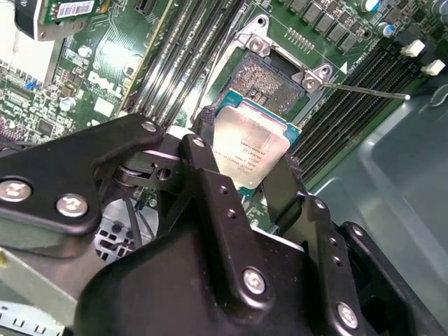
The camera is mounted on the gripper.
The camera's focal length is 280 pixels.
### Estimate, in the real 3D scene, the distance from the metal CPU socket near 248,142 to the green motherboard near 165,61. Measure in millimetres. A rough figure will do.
~92 mm

